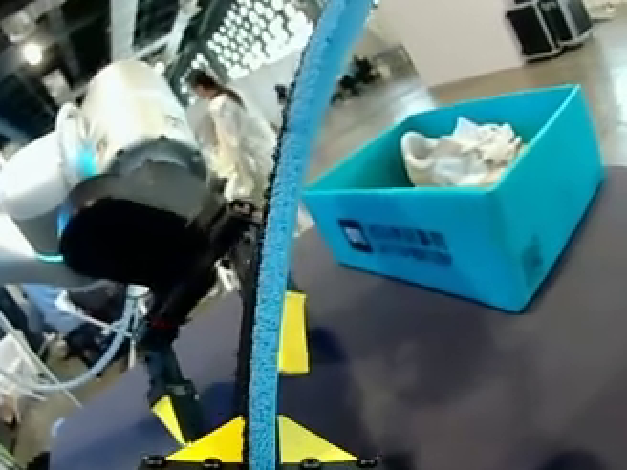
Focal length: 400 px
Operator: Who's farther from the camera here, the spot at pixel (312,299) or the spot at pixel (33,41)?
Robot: the spot at pixel (33,41)
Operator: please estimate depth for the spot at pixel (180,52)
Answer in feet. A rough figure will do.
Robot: 23 feet
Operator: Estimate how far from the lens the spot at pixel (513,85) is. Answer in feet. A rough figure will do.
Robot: 14 feet
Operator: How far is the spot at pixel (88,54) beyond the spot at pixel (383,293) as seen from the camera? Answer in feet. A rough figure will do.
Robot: 18 feet
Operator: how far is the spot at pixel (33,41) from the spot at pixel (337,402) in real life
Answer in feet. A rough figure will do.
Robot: 24 feet
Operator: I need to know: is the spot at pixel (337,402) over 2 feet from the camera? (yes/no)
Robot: no
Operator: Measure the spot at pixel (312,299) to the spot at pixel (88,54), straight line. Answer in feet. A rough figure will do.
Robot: 25 feet
